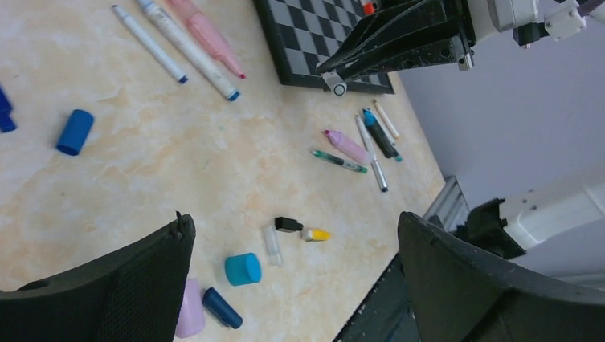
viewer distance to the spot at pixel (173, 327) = 12.1 centimeters
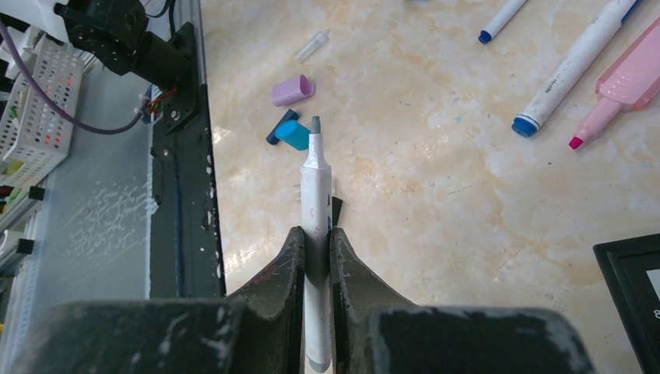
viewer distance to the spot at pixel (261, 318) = 4.1 centimeters
